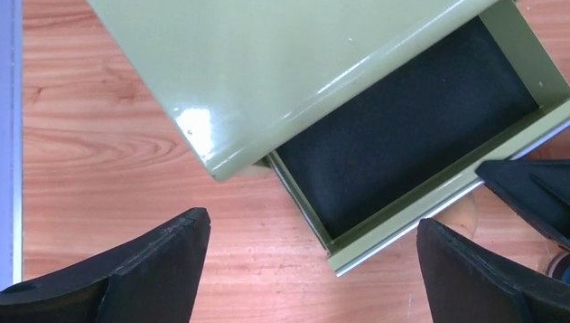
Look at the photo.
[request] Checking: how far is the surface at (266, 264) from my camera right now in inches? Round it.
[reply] 15
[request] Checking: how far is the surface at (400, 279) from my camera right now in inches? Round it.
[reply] 14
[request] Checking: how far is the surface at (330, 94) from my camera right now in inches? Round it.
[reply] 8
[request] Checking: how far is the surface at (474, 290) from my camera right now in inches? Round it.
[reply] 4
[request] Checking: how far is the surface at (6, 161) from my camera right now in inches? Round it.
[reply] 17
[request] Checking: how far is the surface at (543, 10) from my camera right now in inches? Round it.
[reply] 14
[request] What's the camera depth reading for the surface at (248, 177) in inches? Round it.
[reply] 15
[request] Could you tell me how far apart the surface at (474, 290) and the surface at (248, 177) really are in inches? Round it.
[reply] 12
